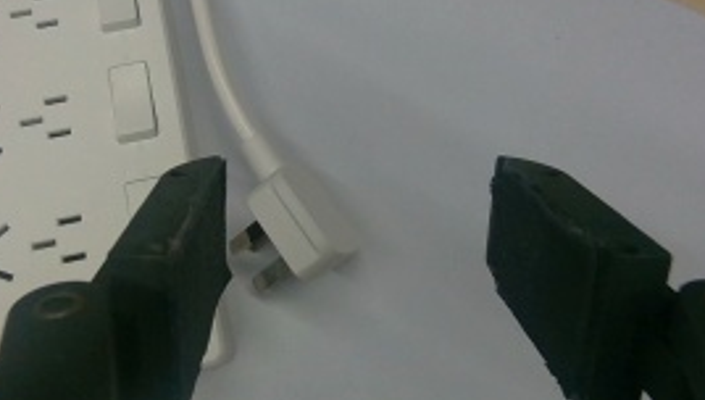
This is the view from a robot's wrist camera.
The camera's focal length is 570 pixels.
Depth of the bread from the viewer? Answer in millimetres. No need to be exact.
Not in frame.
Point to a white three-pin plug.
[298, 235]
